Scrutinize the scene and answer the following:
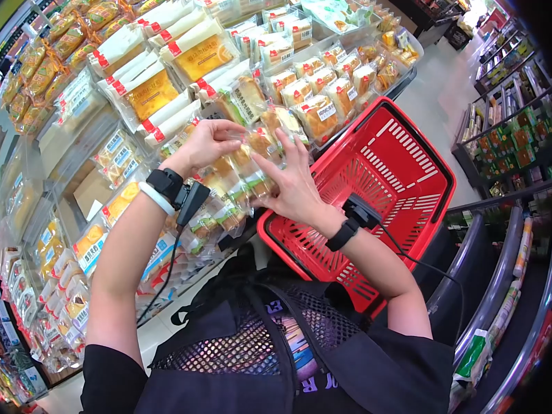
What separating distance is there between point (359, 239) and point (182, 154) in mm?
289

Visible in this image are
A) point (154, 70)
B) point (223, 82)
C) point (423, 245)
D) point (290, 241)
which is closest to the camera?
point (154, 70)

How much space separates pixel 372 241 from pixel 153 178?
33.0 centimetres

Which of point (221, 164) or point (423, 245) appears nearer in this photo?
point (221, 164)

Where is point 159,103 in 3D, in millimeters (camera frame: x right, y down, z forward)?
(-228, -206, 338)

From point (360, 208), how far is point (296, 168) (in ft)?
0.410

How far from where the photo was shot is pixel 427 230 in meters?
0.414

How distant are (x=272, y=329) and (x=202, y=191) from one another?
215 mm

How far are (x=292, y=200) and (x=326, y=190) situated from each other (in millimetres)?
344

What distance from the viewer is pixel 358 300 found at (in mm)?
432

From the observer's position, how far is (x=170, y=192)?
0.264 meters

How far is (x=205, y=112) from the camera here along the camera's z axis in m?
0.398

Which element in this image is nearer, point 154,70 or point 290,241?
point 154,70

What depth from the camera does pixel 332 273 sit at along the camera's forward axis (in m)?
0.615

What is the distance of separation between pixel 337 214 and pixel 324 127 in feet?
0.765

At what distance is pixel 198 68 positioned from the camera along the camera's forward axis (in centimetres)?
33.8

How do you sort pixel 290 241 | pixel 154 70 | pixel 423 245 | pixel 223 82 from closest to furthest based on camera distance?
pixel 154 70 < pixel 223 82 < pixel 423 245 < pixel 290 241

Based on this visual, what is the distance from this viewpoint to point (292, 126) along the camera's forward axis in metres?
0.402

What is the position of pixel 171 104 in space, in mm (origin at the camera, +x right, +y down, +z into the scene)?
(-200, -201, 343)

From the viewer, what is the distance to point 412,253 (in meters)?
0.408

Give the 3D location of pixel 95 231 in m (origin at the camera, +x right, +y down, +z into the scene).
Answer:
(-0.370, 0.054, 0.319)

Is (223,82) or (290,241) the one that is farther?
(290,241)

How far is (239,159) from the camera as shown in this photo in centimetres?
35.5
